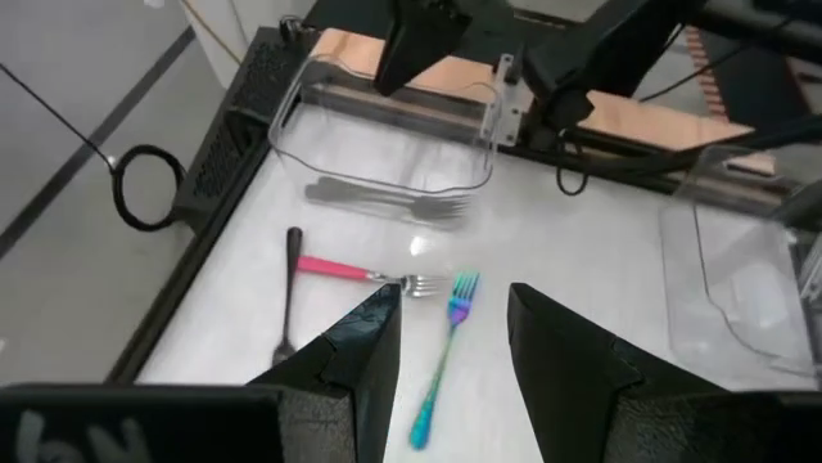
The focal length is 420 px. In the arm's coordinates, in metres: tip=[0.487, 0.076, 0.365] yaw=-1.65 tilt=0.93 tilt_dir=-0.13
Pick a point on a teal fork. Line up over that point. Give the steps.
Teal fork: pixel (443, 354)
Where the gripper would land: (402, 453)
Offset right in the picture ~ 0.043 m
Offset up in the picture ~ 0.098 m
Picture right, in the arm's axes = (cos(yaw), sin(yaw)) = (cos(-1.65), sin(-1.65)) = (-0.079, -0.997)
Picture up, in the arm's axes = (-sin(yaw), cos(yaw)) = (0.997, -0.079)
Move = offset right * picture right + offset up * picture up = 0.043 * (-0.079, -0.997) + 0.098 * (0.997, -0.079) = (0.094, -0.051) m
New position = tip + move = (0.487, 0.076) + (0.094, -0.051) = (0.581, 0.025) m
Length of the move = sqrt(0.094**2 + (-0.051)**2) = 0.107 m
Lined up before the move (within 0.02 m)? 0.107 >= 0.02, so no
